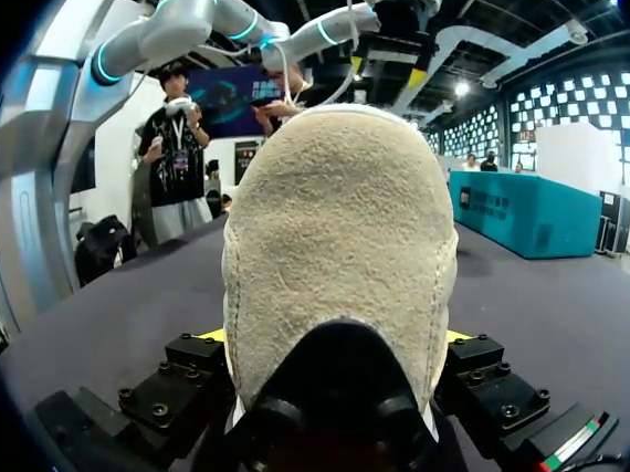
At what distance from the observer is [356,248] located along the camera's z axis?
5.9 centimetres

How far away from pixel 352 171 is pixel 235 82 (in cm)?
206.4

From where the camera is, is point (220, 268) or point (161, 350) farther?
point (220, 268)

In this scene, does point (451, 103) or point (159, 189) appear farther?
point (451, 103)

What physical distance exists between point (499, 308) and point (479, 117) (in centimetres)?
711.9

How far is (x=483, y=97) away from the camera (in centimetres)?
396.0

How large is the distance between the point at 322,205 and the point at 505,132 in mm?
6635

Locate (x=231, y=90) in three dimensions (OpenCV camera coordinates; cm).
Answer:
(-71.5, -119.8, 156.2)

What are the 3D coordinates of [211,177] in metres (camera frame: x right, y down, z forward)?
(-1.647, -0.921, 3.349)

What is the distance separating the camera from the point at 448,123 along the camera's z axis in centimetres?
546.0

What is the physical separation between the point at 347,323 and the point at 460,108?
24.571 ft

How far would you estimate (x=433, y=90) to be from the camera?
458.6 cm

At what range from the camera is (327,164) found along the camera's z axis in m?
0.062

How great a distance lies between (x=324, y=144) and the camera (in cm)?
6.2

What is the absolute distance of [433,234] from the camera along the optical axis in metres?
0.060

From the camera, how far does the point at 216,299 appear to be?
0.201 m

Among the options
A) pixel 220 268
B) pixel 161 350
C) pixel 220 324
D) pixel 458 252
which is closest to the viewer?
pixel 161 350

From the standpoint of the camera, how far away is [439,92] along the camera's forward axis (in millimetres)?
4601

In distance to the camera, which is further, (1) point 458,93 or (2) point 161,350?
(1) point 458,93

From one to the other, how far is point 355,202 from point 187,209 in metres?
1.539

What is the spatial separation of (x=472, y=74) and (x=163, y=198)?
5922mm

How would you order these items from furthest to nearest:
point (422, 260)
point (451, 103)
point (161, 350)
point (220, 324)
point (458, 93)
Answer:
point (451, 103), point (458, 93), point (220, 324), point (161, 350), point (422, 260)

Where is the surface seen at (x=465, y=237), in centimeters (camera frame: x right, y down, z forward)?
(30.5, 0.1, 40.1)
